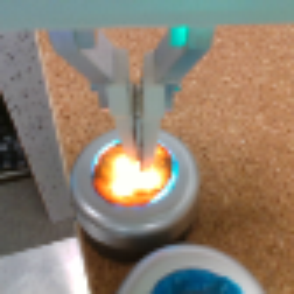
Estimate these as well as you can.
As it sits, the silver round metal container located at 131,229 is 4 cm tall.
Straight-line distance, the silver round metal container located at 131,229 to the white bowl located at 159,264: 2 cm.
